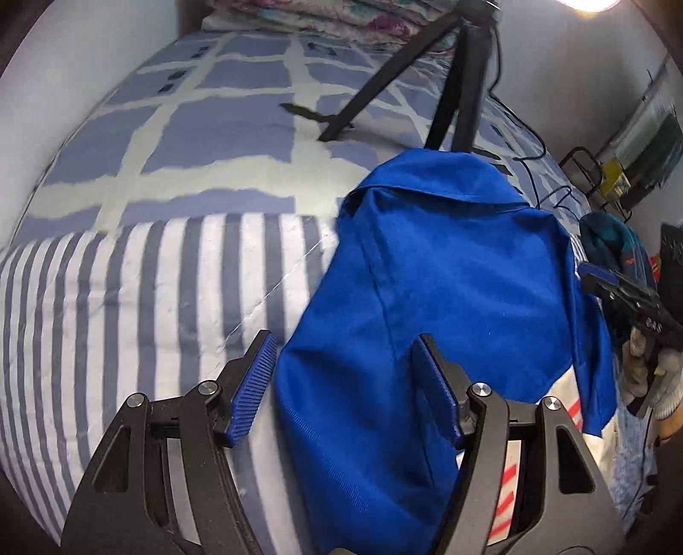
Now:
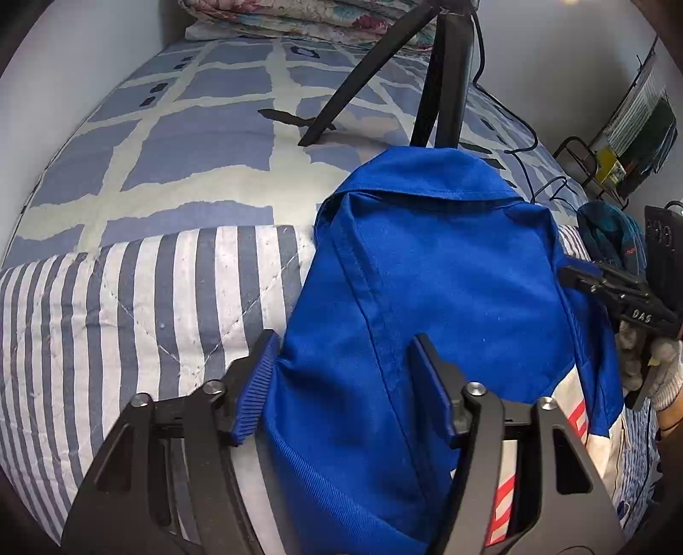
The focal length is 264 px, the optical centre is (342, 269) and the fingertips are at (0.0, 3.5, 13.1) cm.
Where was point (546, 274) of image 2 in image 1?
[548, 276]
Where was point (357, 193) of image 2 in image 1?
[379, 189]
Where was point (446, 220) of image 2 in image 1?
[456, 220]
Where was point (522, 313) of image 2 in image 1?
[524, 311]
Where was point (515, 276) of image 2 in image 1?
[519, 277]
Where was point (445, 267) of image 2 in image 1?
[454, 264]
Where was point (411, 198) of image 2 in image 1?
[427, 197]
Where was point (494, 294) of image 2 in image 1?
[499, 292]
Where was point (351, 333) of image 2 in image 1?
[368, 319]
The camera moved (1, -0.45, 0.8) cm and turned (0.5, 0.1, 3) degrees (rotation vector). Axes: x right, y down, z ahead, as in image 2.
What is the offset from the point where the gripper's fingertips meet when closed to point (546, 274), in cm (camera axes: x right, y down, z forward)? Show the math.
Match in image 1: (548, 276)
Lens distortion: too large to triangulate
Estimated depth: about 16.6 cm
Right of the camera: about 16.5 cm
Down from the camera: about 0.4 cm
From the fingertips = (right, down, depth) - fingertips = (16.5, 0.4, 16.6) - (0.0, 3.5, 13.1) = (16.5, -3.1, 3.5) cm
Between the fingers? no
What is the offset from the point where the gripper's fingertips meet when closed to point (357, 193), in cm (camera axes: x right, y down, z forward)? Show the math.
Match in image 1: (379, 189)
Lens distortion: small
With the camera's turn undone = (379, 189) rotated by (-0.5, -0.1, -3) degrees = (374, 190)
Parallax in x = 374 - 357 = 17 px
Pixels from centre = 374 - 342 = 32 px
Depth = (focal length * move right - pixels from centre * move ahead) / parallax = (264 * 1 - 32 * 0.8) / 17 = (264 - 25.6) / 17 = 238.4 / 17 = 14.0 cm
Right of the camera = (x - centre x) * depth / focal length = (357 - 342) * 14.0 / 264 = 0.8 cm
Down from the camera = (y - centre y) * depth / focal length = (193 - 269) * 14.0 / 264 = -4.0 cm
From the fingertips = (right, down, depth) - fingertips = (0.8, -4.0, 14.0) - (0.0, 3.5, 13.1) = (0.8, -7.5, 0.9) cm
Between the fingers? no
